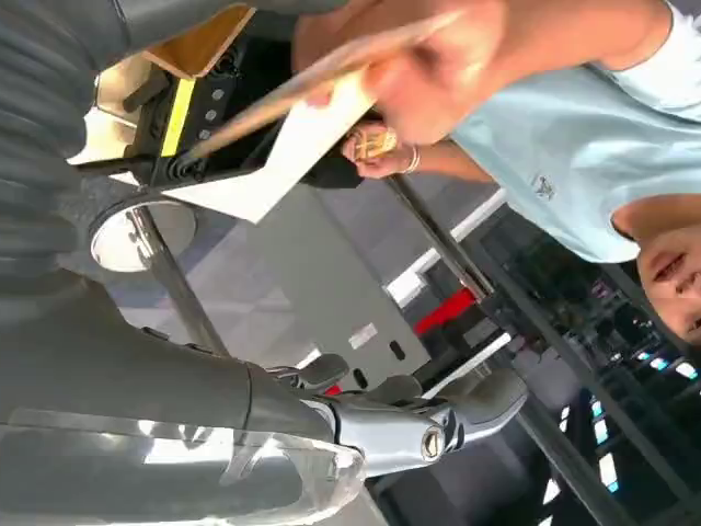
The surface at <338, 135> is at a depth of 0.615 meters.
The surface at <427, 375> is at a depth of 0.969 meters.
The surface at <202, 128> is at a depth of 0.416 meters.
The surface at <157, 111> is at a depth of 0.388 meters.
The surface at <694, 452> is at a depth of 2.814 meters.
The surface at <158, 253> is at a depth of 1.705 meters.
